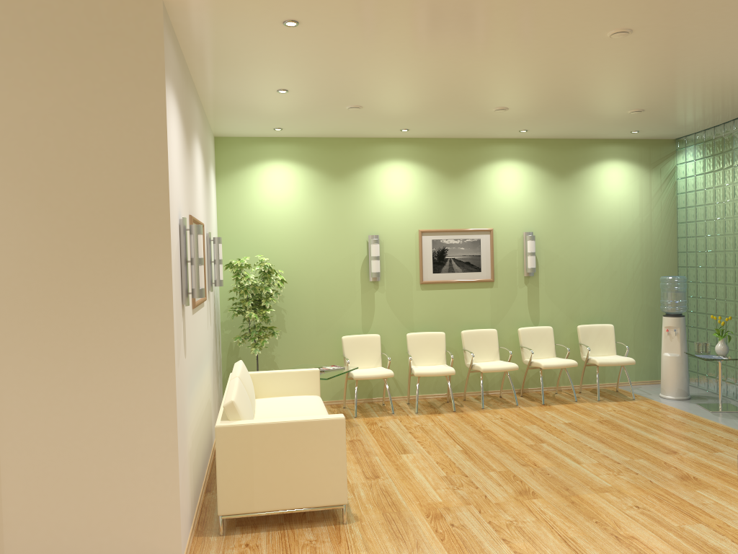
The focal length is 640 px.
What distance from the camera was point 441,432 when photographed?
6640 millimetres

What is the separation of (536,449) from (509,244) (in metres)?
3.19

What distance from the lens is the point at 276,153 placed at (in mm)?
7875

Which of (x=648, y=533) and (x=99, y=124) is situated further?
(x=648, y=533)

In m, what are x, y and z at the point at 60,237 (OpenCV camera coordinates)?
(-1.76, -0.22, 3.64)

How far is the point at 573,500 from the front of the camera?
185 inches

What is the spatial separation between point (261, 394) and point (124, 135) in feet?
10.6

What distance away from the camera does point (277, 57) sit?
15.8 feet

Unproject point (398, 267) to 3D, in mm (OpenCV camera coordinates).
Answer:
(382, -115, 8162)

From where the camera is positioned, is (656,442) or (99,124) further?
(656,442)

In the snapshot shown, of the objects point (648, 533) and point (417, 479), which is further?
point (417, 479)

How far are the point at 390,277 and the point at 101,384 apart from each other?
4.85 meters

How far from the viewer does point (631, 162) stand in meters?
8.66

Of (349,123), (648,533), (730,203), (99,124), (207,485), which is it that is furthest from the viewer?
(730,203)

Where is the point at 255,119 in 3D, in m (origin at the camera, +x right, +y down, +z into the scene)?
(-1.22, -1.69, 6.87)

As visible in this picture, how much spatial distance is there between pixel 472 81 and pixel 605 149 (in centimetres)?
375

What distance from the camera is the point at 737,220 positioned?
7.54 meters

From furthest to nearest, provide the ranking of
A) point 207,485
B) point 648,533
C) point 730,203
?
point 730,203 → point 207,485 → point 648,533

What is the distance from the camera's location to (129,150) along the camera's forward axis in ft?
12.1

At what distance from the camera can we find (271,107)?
6.35m

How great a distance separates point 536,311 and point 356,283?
2446 millimetres

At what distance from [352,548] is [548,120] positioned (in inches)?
207

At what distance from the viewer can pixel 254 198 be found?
7.84 m
